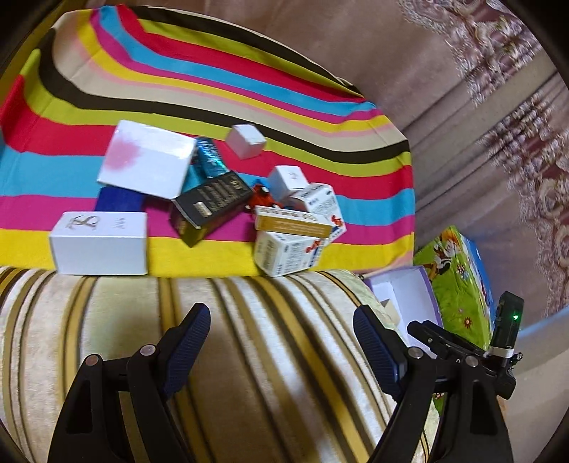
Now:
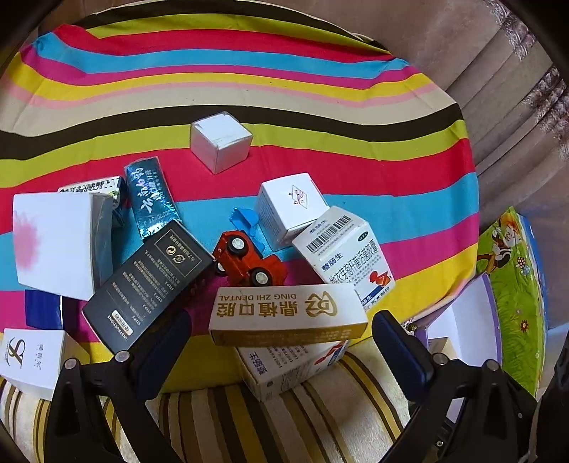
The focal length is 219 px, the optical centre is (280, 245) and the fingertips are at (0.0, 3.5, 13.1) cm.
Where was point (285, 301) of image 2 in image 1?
[292, 212]
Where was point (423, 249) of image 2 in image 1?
[367, 233]
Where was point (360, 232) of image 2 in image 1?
[327, 190]
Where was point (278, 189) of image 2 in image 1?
[284, 170]
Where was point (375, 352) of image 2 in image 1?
[337, 272]
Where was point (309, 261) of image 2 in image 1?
[302, 200]
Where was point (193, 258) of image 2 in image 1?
[246, 188]
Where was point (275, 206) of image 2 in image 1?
[283, 177]
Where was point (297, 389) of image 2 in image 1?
[294, 276]
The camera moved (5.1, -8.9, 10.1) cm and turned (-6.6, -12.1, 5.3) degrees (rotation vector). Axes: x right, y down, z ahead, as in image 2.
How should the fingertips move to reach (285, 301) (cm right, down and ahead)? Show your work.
In image 1: (292, 212)
Lens distortion: small
Without the rotation = (292, 212) rotated by (6.6, 12.1, -5.3) degrees = (336, 181)
Shift in y = 181 - 301 = -120 px
Pixels from centre = 181 - 245 = -64 px
Depth = (focal length * move down - pixels from centre * move ahead) / shift = (219 * (-8.9) - (-64) * 10.1) / (-120) = (-1949.1 - (-646.4)) / (-120) = -1302.7 / (-120) = 10.9 cm
Right of the camera = (x - centre x) * depth / focal length = (285 - 280) * 10.9 / 219 = 0.2 cm
Down from the camera = (y - centre y) * depth / focal length = (301 - 245) * 10.9 / 219 = 2.8 cm
Offset = (right, down, depth) - fingertips = (0.2, 2.8, 10.9) - (0.0, 3.5, 13.1) = (0.2, -0.7, -2.2) cm
Would the fingertips close on that exact spot? maybe
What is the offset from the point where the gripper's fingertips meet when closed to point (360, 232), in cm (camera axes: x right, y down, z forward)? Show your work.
In image 1: (327, 190)
Lens distortion: small
Without the rotation = (327, 190) rotated by (6.6, 12.1, -5.3) degrees = (374, 150)
Shift in y = 150 - 232 = -82 px
Pixels from centre = 150 - 245 = -95 px
Depth = (focal length * move down - pixels from centre * move ahead) / shift = (219 * (-8.9) - (-95) * 10.1) / (-82) = (-1949.1 - (-959.5)) / (-82) = -989.6 / (-82) = 12.1 cm
Right of the camera ≈ 4.6 cm
Down from the camera ≈ -0.7 cm
Offset = (right, down, depth) - fingertips = (4.6, -0.7, 12.1) - (0.0, 3.5, 13.1) = (4.6, -4.2, -1.0) cm
Would the fingertips close on that exact spot? no
